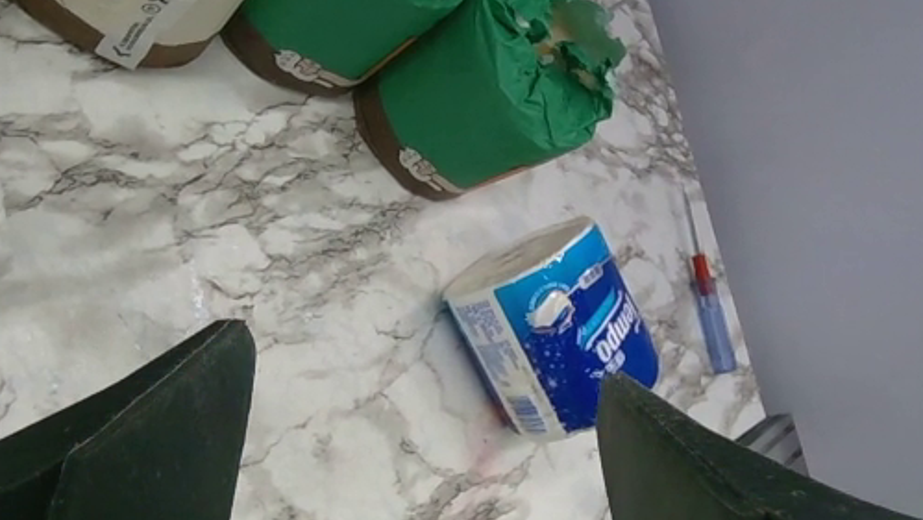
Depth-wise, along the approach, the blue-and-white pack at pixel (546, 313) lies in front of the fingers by 7in.
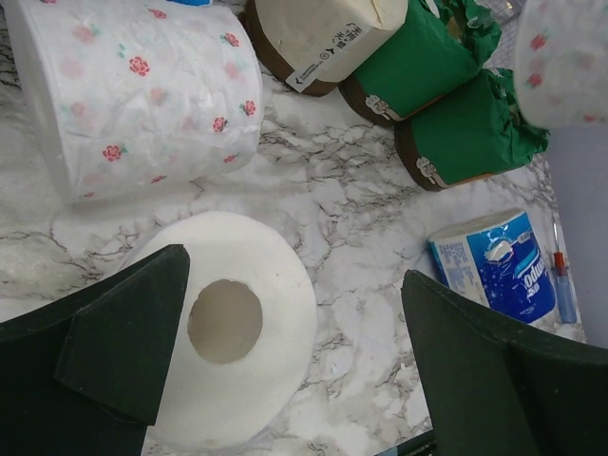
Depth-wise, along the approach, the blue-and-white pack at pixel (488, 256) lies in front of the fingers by 6in.
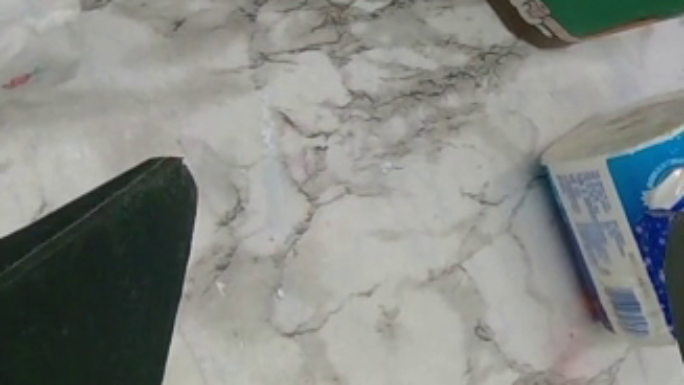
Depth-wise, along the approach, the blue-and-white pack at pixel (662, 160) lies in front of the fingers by 7in.
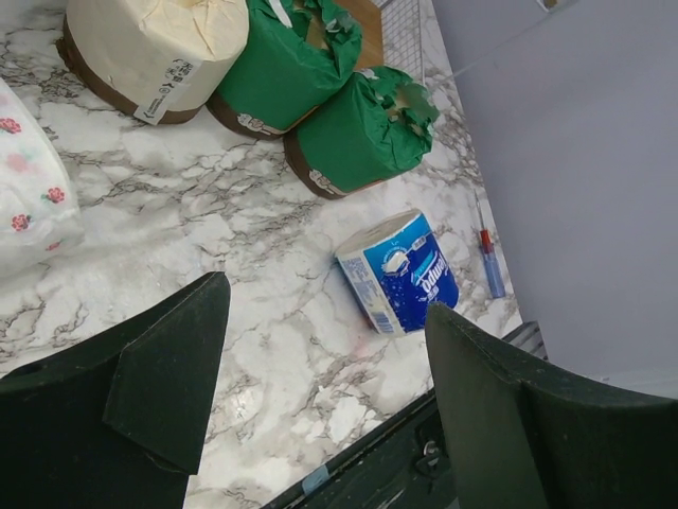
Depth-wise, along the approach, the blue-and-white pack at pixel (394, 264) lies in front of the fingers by 7in.
